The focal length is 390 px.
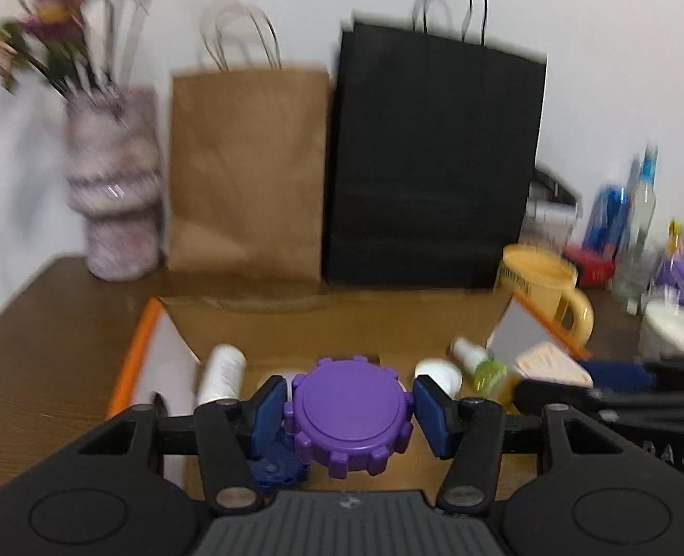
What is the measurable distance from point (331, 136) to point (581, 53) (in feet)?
1.512

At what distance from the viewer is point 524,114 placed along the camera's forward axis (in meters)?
0.416

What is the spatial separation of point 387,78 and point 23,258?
0.658m

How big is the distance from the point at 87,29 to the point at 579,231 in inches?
32.37

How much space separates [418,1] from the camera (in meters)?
0.433

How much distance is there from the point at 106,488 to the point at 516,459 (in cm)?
28.6

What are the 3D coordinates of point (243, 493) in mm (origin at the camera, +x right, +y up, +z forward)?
(-18, -39, 61)

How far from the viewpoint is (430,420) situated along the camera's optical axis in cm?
11.8

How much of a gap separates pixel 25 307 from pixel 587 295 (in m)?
0.807

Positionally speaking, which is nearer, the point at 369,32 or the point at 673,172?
the point at 369,32

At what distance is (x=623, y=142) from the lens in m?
0.555

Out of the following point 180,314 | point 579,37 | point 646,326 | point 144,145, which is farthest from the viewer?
point 579,37

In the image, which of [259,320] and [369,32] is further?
[369,32]

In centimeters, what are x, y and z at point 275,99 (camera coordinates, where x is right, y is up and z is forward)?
(-8.1, 21.6, 43.1)

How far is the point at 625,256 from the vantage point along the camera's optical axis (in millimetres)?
550

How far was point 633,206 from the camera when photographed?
0.573m

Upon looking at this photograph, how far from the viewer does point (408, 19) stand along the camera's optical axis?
17.54 inches

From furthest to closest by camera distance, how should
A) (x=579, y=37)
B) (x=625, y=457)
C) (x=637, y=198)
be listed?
(x=637, y=198)
(x=579, y=37)
(x=625, y=457)

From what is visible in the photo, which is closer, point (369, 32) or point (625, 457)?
point (625, 457)

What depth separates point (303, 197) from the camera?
1.537ft

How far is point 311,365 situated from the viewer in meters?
0.341

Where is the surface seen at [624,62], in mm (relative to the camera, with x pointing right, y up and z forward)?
(508, 397, 481)

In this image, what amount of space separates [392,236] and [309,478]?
0.314m
